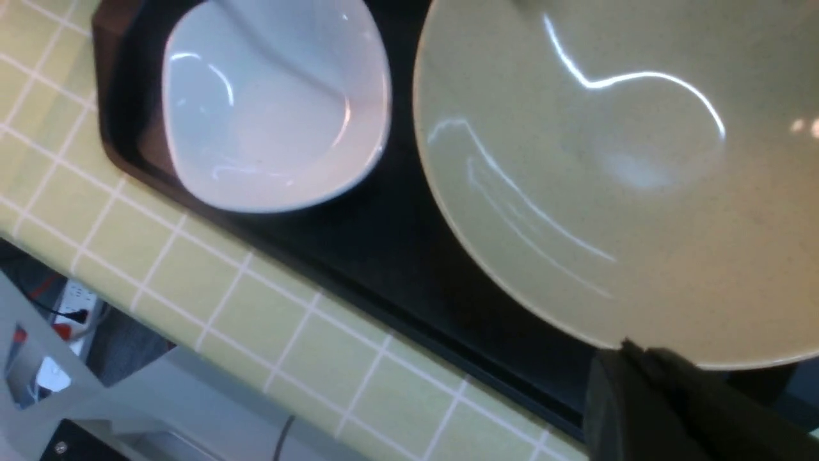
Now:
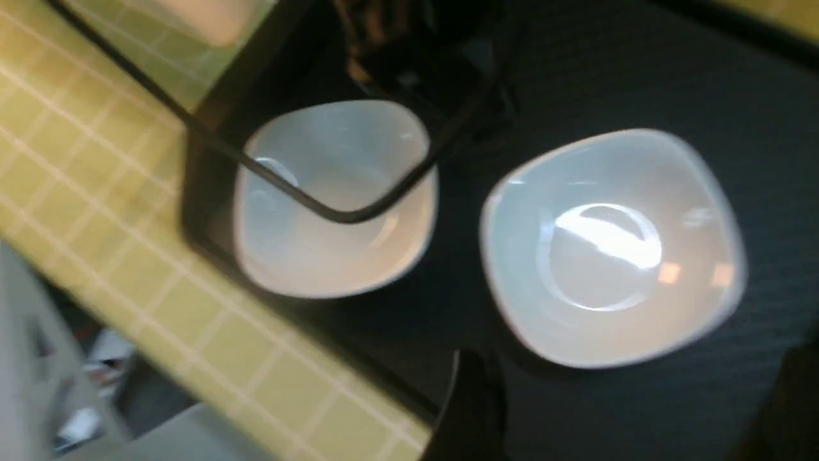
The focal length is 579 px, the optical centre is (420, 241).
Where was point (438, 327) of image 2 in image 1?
[414, 231]
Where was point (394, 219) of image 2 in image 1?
[349, 108]
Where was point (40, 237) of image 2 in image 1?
out of view
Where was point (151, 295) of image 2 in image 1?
[84, 226]
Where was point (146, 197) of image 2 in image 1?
[61, 115]
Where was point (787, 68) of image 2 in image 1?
out of view
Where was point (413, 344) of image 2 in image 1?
[387, 252]
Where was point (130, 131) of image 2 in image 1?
[32, 40]
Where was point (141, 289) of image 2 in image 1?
[72, 221]
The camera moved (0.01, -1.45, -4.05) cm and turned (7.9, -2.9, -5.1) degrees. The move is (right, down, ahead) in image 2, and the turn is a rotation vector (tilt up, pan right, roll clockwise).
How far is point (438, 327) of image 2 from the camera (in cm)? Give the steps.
Same point in image 1: (414, 231)
Lens distortion: small
Without the rotation = (414, 231) rotated by (-7.9, 2.9, 5.1) degrees = (441, 312)
Disparity in y = 312 - 327 = -15 px
Pixels from centre = 312 - 241 = 71 px
Depth = (focal length * move down - pixels from centre * move ahead) / disparity = (579 * (-1.45) - 71 * (-4.05)) / (-15) = (-839.55 - (-287.55)) / (-15) = -552 / (-15) = 36.8 cm
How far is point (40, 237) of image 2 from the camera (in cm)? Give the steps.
Same point in image 1: out of view, so can't triangulate
Estimated depth: about 43.8 cm
